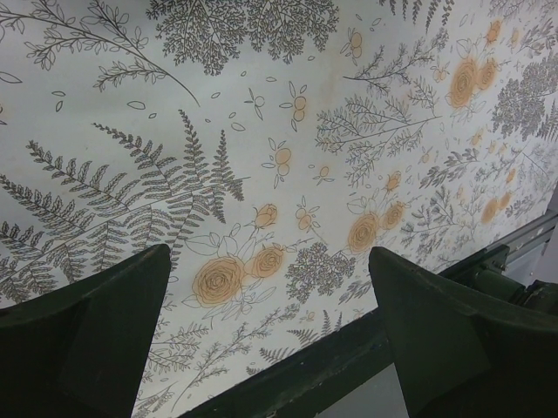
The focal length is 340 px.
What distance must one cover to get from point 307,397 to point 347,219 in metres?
0.212

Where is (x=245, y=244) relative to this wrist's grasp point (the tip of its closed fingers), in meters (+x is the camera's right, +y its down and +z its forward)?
(-0.018, 0.005, 0.095)

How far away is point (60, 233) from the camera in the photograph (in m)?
0.174

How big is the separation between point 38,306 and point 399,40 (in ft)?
0.913

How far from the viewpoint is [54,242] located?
0.173m

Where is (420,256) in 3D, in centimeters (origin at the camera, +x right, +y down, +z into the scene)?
(17.5, 5.2, 40.1)

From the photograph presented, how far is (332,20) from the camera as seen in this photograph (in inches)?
8.58

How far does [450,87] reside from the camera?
1.029 feet

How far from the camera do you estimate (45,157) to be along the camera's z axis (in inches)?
6.22

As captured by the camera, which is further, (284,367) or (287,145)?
(284,367)

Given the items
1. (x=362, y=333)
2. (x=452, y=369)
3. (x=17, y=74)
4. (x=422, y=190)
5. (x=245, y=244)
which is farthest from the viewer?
(x=362, y=333)

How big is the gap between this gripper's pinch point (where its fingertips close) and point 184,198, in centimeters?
8.0

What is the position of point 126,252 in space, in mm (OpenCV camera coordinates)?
(-84, 23, 197)

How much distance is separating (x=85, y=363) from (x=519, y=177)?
0.571m

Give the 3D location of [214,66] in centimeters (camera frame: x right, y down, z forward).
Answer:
(-3.2, -8.0, 18.7)

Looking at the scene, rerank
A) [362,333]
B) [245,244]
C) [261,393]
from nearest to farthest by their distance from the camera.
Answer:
[245,244], [261,393], [362,333]

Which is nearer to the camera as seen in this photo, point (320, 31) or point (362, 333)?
point (320, 31)

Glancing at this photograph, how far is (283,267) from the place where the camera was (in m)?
0.276

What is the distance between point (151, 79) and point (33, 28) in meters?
0.050

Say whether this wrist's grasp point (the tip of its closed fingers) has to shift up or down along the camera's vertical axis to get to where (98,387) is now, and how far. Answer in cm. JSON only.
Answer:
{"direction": "down", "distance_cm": 2.9}

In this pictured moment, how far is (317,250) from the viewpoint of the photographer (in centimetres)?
29.2

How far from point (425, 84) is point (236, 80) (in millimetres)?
184

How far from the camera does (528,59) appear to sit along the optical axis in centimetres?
37.7

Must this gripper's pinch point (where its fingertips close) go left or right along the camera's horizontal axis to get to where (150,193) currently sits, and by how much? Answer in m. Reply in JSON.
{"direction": "left", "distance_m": 0.067}

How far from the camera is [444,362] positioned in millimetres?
86

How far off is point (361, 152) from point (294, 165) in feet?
0.224
